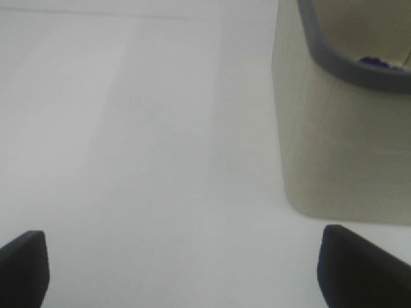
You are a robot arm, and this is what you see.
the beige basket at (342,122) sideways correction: 125 millimeters to the right.
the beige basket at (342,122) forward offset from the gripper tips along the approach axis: 161 millimeters.
